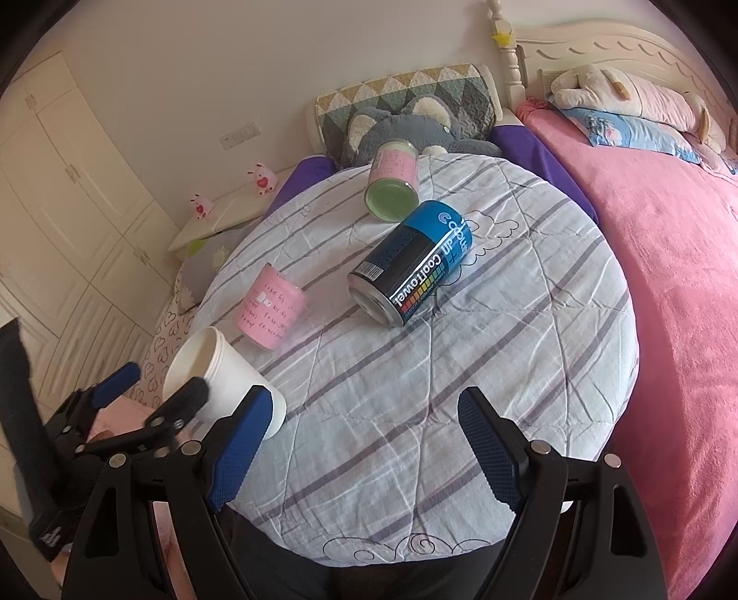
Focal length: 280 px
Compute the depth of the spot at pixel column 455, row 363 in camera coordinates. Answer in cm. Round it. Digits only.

21

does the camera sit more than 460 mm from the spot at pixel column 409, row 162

No.

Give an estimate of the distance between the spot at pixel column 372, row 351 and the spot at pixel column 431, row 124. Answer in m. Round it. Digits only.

0.84

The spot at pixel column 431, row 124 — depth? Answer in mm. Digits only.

737

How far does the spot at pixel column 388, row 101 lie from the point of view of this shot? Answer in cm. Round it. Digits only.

80

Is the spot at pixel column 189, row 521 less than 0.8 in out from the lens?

No.

